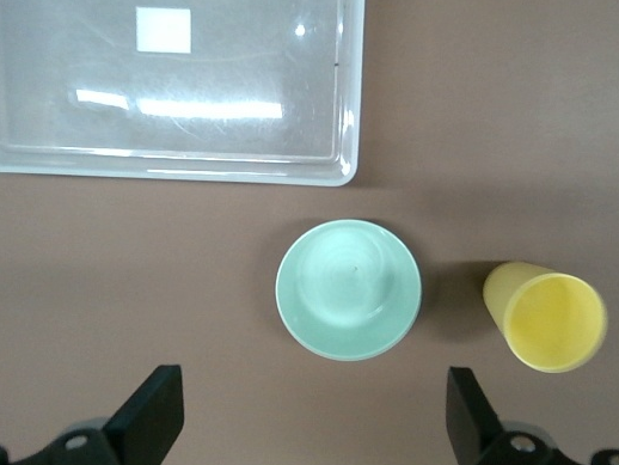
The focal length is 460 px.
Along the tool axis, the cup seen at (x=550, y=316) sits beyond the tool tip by 21.1 centimetres.
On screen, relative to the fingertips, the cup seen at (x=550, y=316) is higher.
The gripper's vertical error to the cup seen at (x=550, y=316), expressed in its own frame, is 3.5 centimetres down.
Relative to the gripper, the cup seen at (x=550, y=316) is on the right.
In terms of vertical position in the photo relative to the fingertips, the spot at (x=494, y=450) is further down.
